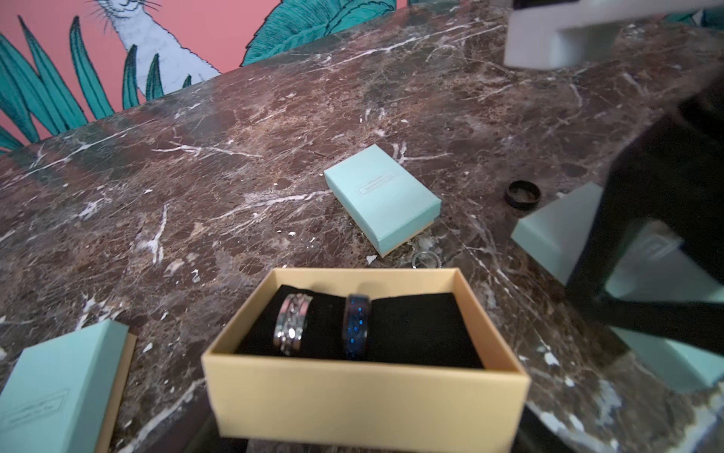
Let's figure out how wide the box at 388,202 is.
About 5.3 cm.
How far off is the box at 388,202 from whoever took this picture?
About 17.9 cm.
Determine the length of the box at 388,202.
About 8.0 cm.
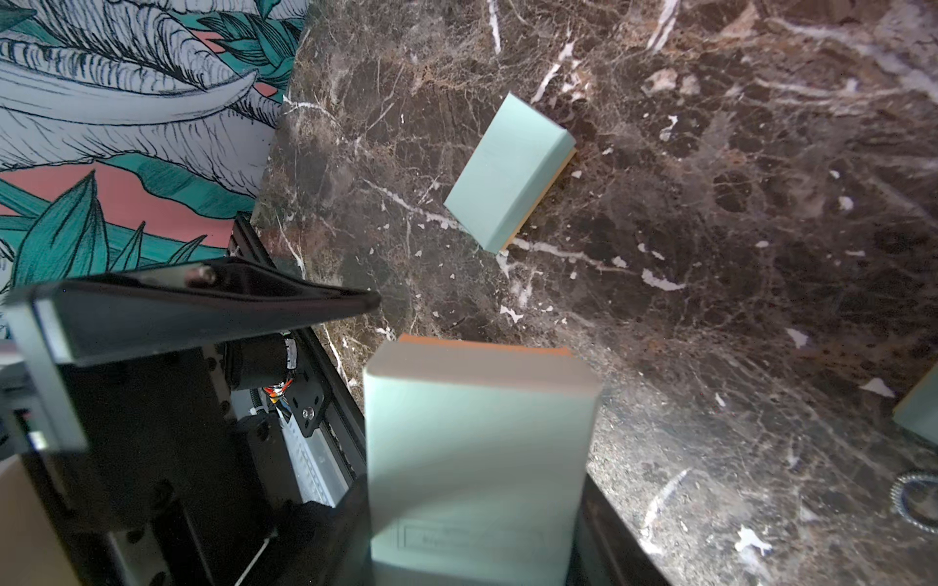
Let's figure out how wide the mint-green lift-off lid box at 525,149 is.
About 5.5 cm.
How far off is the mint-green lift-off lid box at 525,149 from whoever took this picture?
About 20.0 cm.
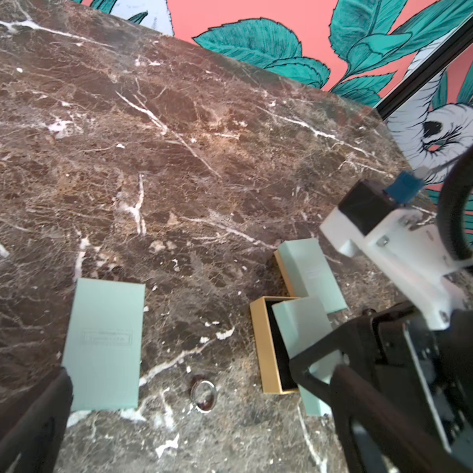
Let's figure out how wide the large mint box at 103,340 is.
About 5.0 cm.
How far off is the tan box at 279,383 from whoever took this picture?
About 22.9 cm.
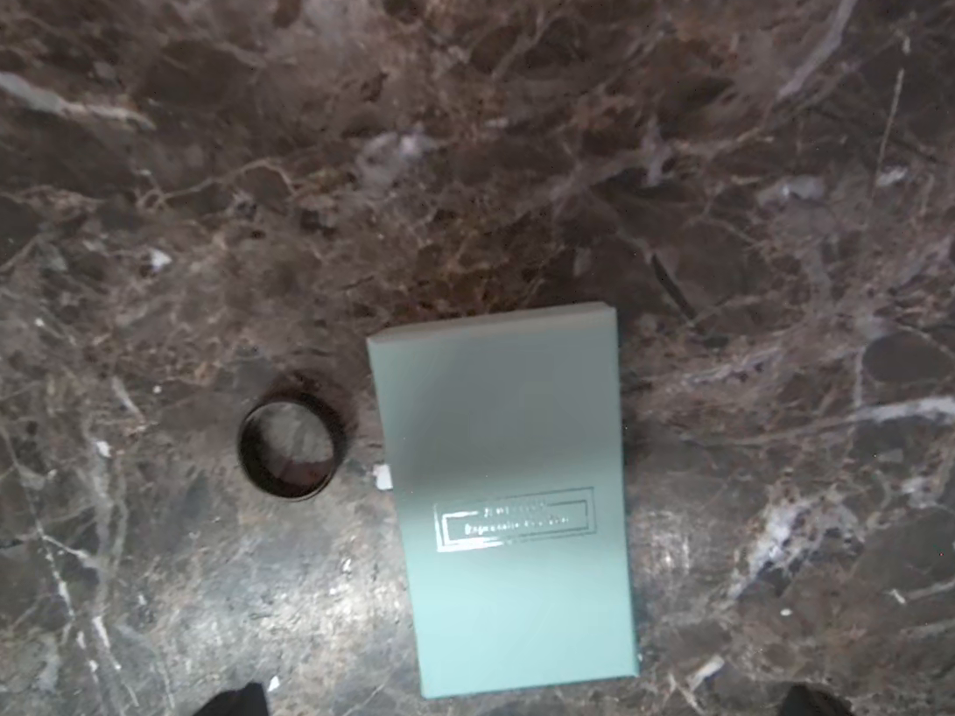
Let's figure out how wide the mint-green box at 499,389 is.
About 4.9 cm.
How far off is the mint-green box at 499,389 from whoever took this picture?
About 12.2 cm.
